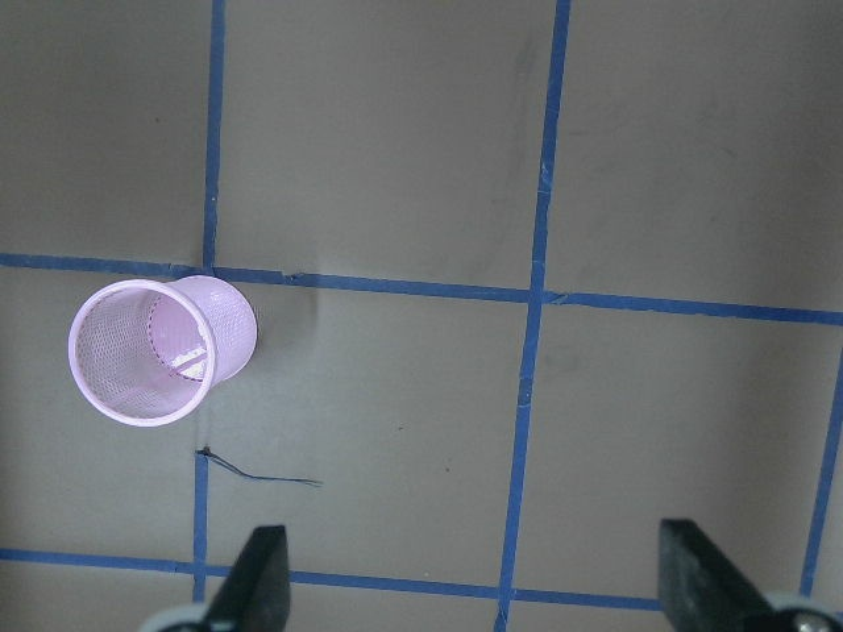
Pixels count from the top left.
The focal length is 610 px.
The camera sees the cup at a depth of 457 mm.
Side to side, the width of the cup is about 120 mm.
